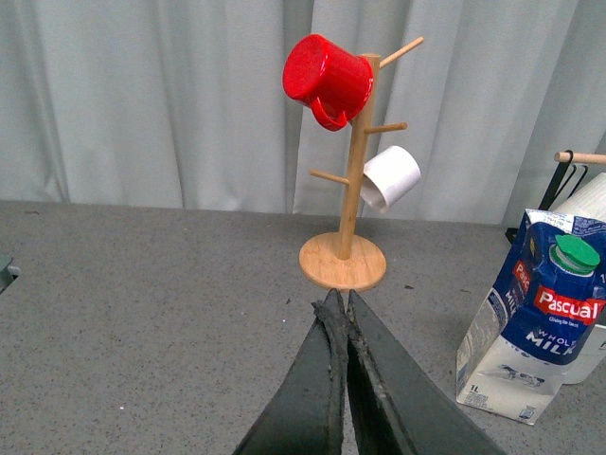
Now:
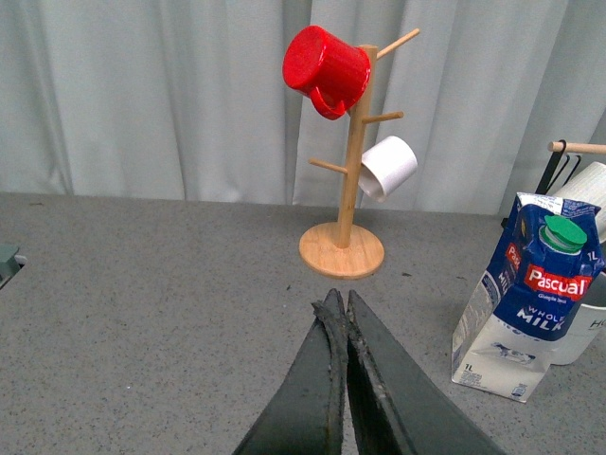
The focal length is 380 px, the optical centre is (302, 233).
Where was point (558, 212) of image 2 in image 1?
[568, 231]
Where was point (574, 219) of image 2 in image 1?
[585, 238]
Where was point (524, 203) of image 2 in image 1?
[533, 220]
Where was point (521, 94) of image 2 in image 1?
[526, 102]
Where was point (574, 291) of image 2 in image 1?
[586, 315]
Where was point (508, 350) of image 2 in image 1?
[516, 372]
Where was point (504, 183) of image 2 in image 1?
[508, 192]
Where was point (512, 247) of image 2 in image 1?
[520, 265]
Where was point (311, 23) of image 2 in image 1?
[312, 29]
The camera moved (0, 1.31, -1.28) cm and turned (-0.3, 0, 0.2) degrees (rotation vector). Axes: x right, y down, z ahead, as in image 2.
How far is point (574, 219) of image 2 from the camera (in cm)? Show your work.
Same point in image 1: (585, 238)
Lens distortion: small
Corrected for the turn = (585, 238) rotated by (0.3, 0, -0.2) degrees = (585, 235)
Disparity in y = 235 − 219 = 16 px
Pixels from centre = 235 − 233 = 2 px
Depth = (focal length × move down − pixels from centre × move ahead) ÷ disparity = (380 × 1.31 − 2 × (-1.28)) ÷ 16 = (497.8 − (-2.56)) ÷ 16 = 500.36 ÷ 16 = 31.3 cm
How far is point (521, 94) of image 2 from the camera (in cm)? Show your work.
Same point in image 1: (526, 102)
Lens distortion: small
Corrected for the turn = (526, 102) rotated by (0.3, 0, -0.2) degrees = (526, 99)
Disparity in x = 526 − 521 = 5 px, too small to triangulate
Estimated depth ≈ 60.1 cm
